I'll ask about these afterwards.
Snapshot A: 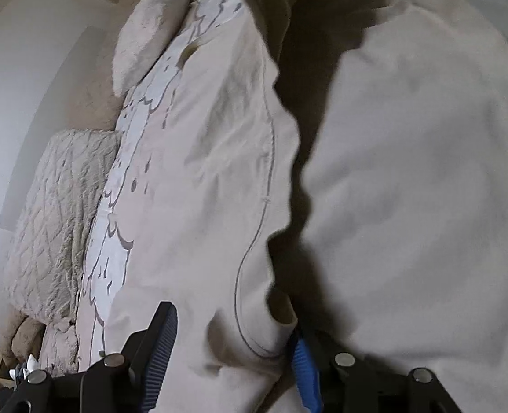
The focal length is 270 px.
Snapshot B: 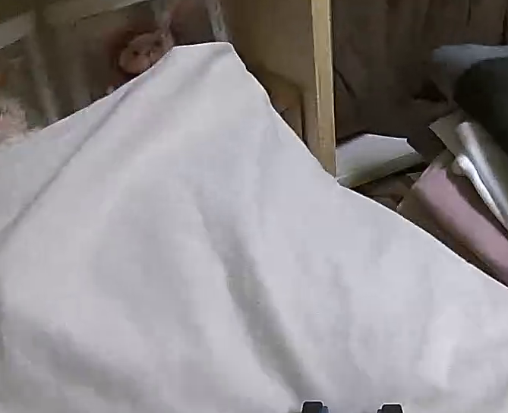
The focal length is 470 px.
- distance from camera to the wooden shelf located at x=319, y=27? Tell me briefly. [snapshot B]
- Depth: 13.0 in.
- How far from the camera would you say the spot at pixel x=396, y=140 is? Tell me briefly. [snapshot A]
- Estimated at 3.8 in.
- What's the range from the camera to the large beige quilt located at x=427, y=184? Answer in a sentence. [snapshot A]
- The camera is 3.2 in from the large beige quilt located at x=427, y=184.
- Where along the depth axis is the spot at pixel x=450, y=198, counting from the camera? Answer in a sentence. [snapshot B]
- It's roughly 10.5 in from the lens.
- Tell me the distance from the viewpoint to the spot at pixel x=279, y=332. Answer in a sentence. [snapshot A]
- I'd estimate 3.6 in.
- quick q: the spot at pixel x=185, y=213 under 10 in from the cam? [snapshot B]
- yes
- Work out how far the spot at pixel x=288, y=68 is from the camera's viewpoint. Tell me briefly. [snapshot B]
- Maybe 14.5 in.
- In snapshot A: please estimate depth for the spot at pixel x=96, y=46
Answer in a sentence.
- That's 41.5 in.
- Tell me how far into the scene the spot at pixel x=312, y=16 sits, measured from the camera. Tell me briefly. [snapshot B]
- Close to 12.6 in.
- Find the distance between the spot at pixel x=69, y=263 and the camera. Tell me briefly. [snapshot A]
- About 25.8 in from the camera.
